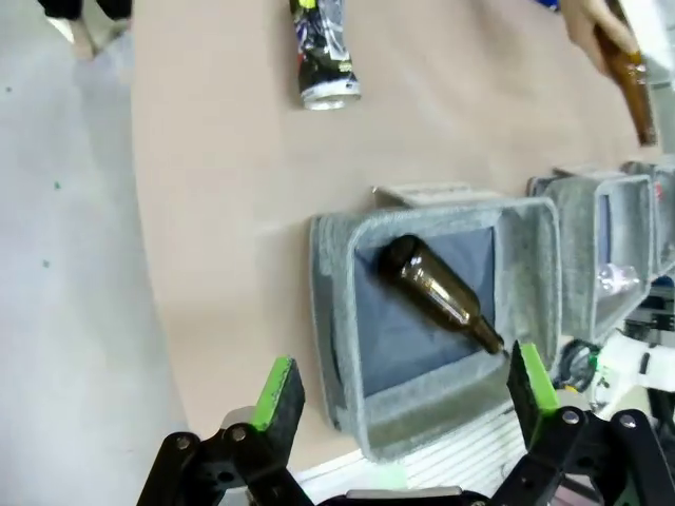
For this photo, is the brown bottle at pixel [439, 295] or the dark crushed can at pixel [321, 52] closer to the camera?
the dark crushed can
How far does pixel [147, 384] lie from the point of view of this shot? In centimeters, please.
105.3 cm
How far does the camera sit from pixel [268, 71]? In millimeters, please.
332 mm
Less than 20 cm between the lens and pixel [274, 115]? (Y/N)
N
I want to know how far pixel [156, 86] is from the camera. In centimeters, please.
29.0 cm
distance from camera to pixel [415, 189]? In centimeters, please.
38.0 cm
